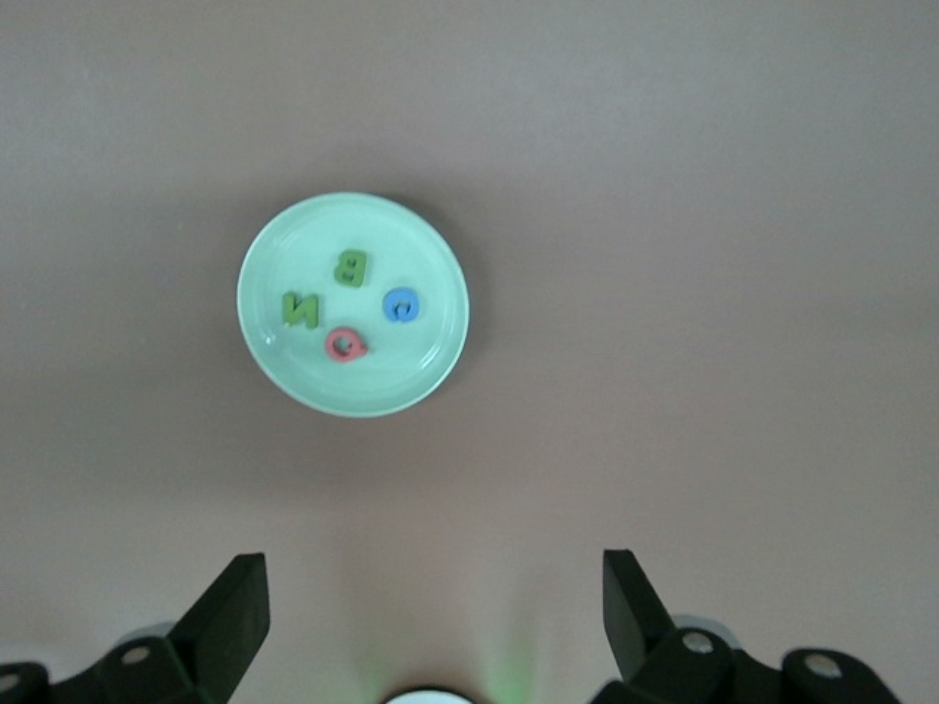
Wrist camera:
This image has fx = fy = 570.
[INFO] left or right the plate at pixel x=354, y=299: Left.
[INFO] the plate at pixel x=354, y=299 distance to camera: 0.507 meters.
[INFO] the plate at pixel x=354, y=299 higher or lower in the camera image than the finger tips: Higher.
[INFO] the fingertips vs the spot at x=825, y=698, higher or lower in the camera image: Higher.
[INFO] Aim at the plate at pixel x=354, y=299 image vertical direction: Up.
